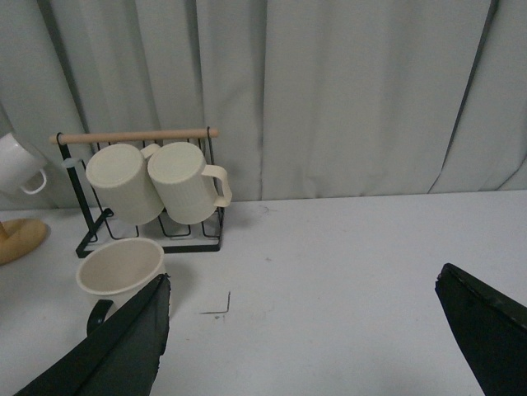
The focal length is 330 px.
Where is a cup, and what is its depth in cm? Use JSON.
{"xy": [119, 267], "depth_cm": 40.9}
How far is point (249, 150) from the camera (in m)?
0.57
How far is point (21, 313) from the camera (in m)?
0.42
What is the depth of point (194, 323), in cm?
39.6
